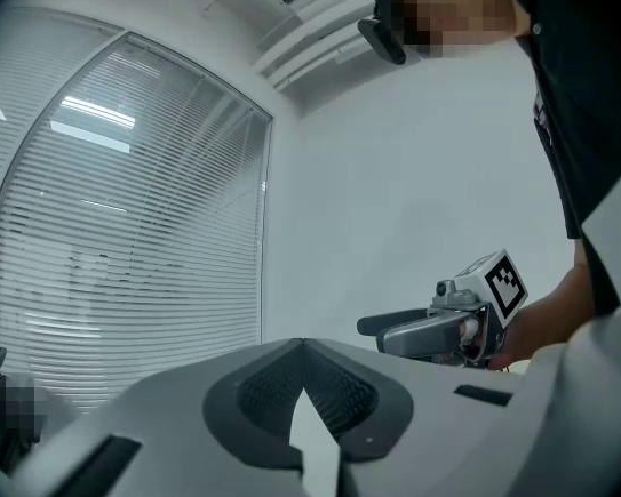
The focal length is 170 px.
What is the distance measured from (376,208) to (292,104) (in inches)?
52.49

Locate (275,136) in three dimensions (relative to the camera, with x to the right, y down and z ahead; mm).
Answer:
(-245, -788, 1078)

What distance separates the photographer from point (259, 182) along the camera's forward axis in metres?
0.94

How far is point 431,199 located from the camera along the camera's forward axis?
64.7 cm

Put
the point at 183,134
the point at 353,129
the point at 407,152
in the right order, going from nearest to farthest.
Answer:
the point at 183,134
the point at 407,152
the point at 353,129

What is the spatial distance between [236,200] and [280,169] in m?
0.41

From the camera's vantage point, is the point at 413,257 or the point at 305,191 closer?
the point at 413,257

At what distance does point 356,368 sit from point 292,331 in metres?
0.86

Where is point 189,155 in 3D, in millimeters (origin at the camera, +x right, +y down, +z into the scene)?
(-526, -409, 610)

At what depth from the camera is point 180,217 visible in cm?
57.5

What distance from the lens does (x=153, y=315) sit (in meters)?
0.44

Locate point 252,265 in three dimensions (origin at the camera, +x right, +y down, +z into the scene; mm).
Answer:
(-296, 87, 846)

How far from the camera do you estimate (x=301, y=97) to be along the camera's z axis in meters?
1.44

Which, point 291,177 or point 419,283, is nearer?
point 419,283

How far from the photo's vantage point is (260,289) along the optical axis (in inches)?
33.52

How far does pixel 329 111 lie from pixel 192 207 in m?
1.22

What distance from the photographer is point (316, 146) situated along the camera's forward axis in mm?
1113

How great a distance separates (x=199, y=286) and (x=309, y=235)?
0.59 metres

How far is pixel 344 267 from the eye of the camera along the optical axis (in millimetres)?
798

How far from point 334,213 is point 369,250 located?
283mm

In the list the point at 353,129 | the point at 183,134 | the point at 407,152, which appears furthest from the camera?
the point at 353,129

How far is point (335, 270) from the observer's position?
819mm

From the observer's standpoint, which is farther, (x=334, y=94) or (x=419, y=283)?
(x=334, y=94)
